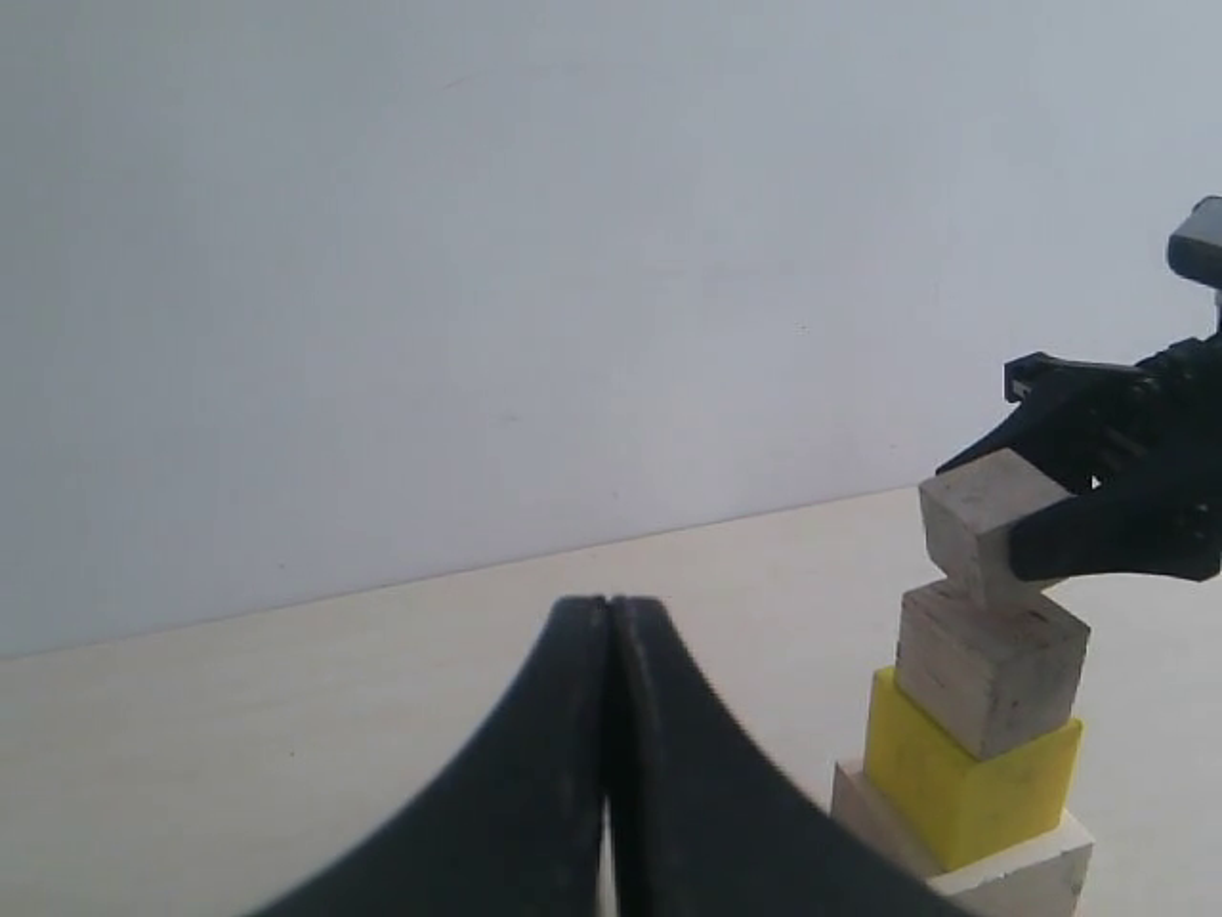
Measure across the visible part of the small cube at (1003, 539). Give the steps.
Physical span ≈ 5.2 cm
Edge pixels: (978, 459), (1021, 593)
Apparent span = √((1021 − 978)² + (593 − 459)²) = 141 px
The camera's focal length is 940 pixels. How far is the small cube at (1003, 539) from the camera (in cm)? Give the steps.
Depth = focal length × physical span / apparent span = 940 × 5.2 / 141 = 34.7 cm
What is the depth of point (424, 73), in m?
0.569
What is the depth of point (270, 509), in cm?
66.1
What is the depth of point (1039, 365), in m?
0.377
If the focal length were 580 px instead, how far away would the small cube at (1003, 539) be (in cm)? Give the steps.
Depth = focal length × physical span / apparent span = 580 × 5.2 / 141 = 21.4 cm
